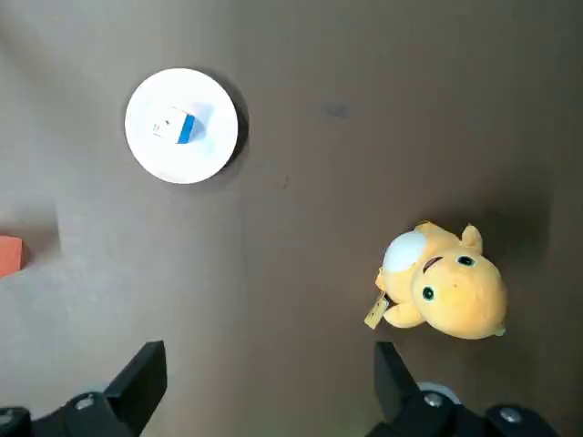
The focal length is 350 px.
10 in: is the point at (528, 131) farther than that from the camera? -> Yes
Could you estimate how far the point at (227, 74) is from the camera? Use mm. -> 581
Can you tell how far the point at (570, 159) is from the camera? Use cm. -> 61.1
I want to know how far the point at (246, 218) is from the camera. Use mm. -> 615
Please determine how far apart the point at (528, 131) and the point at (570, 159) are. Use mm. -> 92
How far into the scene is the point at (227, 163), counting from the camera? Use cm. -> 60.1
